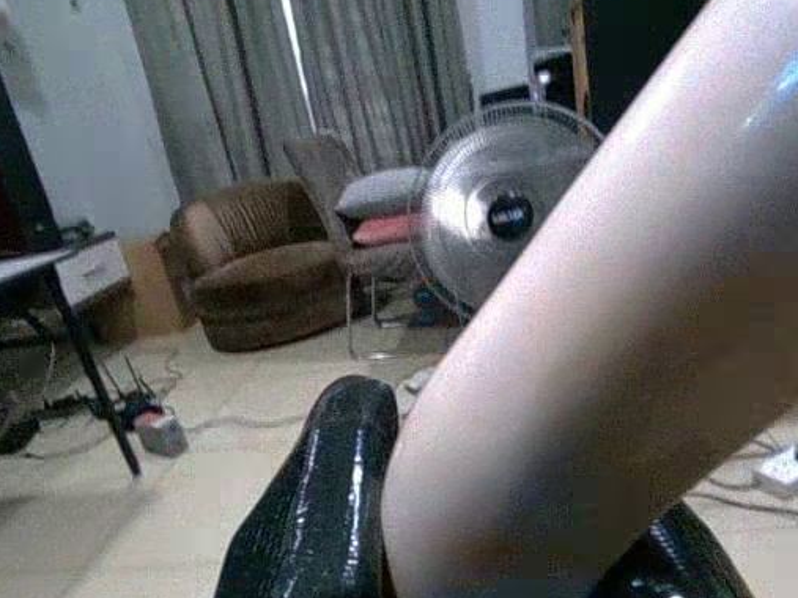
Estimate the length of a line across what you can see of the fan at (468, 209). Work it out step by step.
Real size ~ 37.9 cm
Edge pixels: (422, 273), (546, 104)
Size in the image = sqrt((546 - 422)**2 + (273 - 104)**2) = 210 px
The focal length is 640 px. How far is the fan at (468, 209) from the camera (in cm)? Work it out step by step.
Distance from the camera = focal length * real size / size in the image = 640 * 37.9 / 210 = 115.5 cm
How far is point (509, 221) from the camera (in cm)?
116.7
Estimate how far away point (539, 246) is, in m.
0.06
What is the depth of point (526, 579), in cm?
5.8
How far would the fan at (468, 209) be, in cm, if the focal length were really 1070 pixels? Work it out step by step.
Distance from the camera = focal length * real size / size in the image = 1070 * 37.9 / 210 = 193.1 cm
